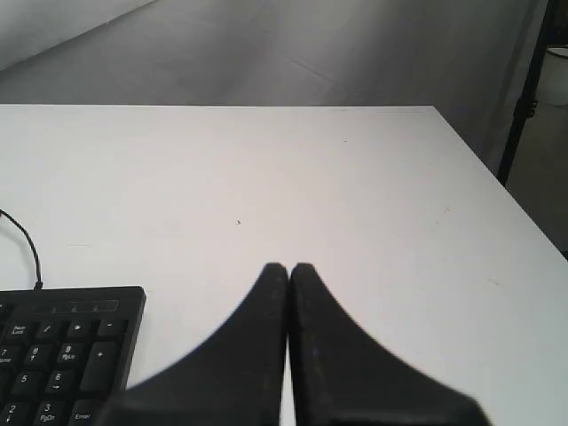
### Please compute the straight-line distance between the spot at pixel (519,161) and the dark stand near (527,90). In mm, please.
209

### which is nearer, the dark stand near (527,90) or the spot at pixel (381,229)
spot at pixel (381,229)

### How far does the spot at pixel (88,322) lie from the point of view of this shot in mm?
301

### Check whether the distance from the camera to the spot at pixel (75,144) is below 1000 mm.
Yes

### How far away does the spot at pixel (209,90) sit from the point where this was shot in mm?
897

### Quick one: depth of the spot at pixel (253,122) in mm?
631

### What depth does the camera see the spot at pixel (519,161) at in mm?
1078

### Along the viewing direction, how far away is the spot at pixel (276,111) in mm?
669

